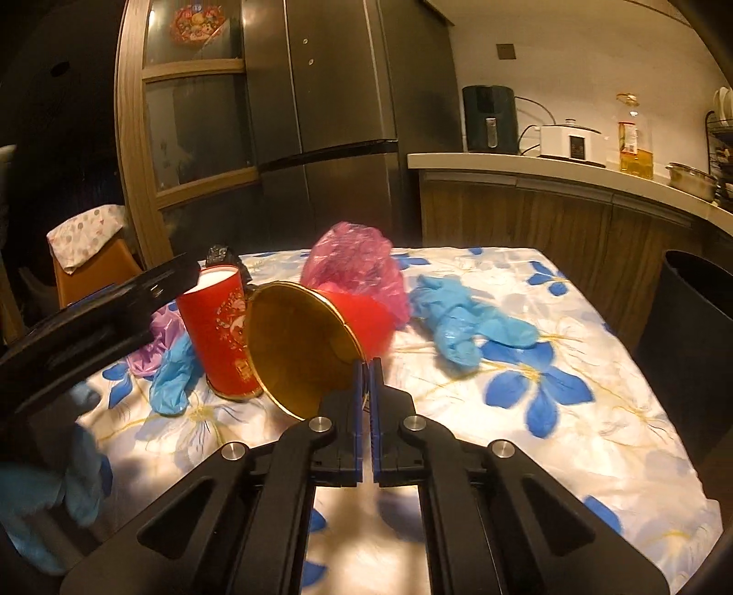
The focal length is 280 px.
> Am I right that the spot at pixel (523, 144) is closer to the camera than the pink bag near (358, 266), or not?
no
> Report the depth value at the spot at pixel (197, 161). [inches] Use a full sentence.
Measured from the camera, the spot at pixel (197, 161) is 39.3 in away.
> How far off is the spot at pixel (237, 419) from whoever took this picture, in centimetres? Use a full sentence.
From the viewpoint of this photo, the spot at pixel (237, 419) is 17.1 cm away.
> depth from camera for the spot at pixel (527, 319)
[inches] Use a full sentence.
Relative to the camera, the spot at pixel (527, 319) sits at a depth of 10.2 in.
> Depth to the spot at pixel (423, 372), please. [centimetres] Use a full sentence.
In camera coordinates, the spot at pixel (423, 372) has a depth of 19.7 cm.
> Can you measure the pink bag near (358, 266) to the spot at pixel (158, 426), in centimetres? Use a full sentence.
The vector from the pink bag near (358, 266) to the spot at pixel (158, 426) has a length of 21.5 cm.
